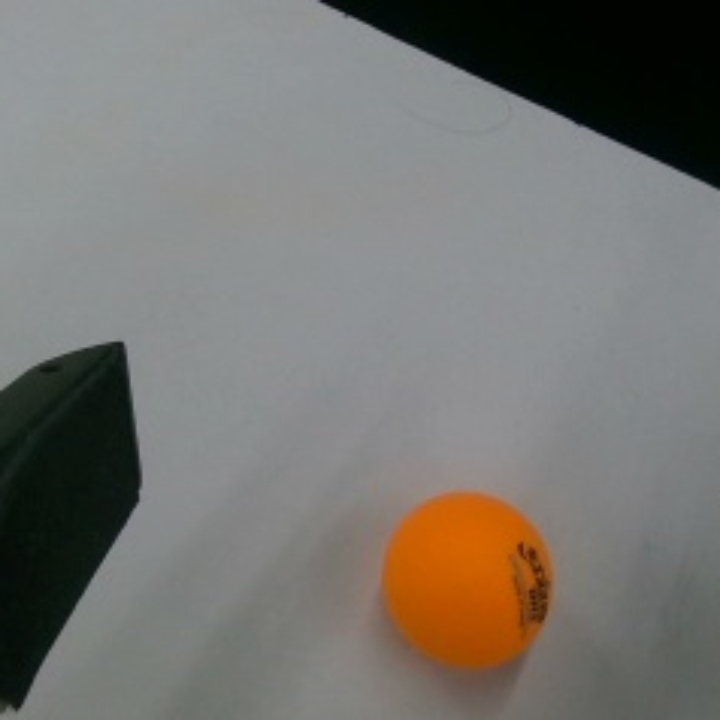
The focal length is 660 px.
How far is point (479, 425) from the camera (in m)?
0.205
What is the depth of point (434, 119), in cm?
28.5
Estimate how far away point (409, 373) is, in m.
0.211
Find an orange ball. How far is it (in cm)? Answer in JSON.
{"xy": [467, 558], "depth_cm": 14.3}
